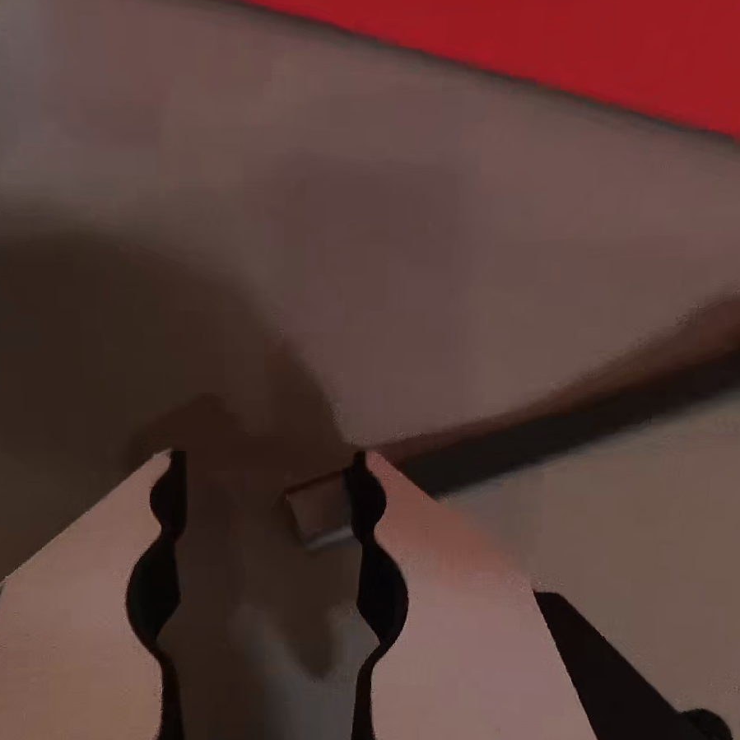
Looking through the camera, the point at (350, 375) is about 6.8 inches away.
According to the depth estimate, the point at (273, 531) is 6.1 inches from the camera.
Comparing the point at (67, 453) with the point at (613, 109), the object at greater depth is the point at (613, 109).
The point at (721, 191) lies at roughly 7.9 inches from the camera.
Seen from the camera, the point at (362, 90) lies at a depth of 8.1 inches.
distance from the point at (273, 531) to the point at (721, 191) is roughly 5.7 inches
